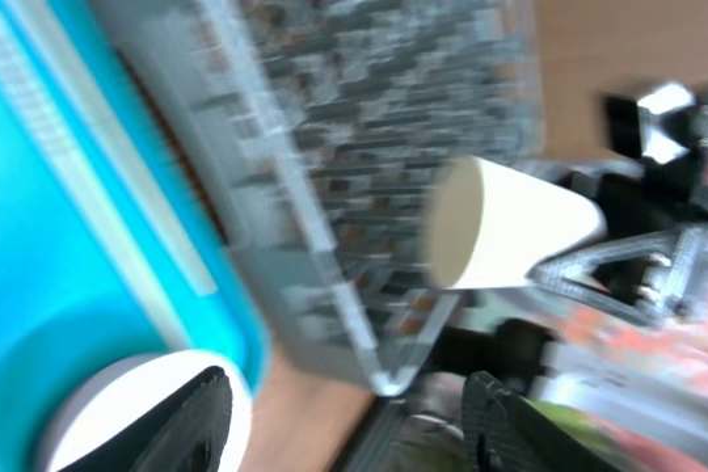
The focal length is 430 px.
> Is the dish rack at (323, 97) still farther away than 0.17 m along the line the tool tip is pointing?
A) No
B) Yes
B
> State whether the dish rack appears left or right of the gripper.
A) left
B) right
A
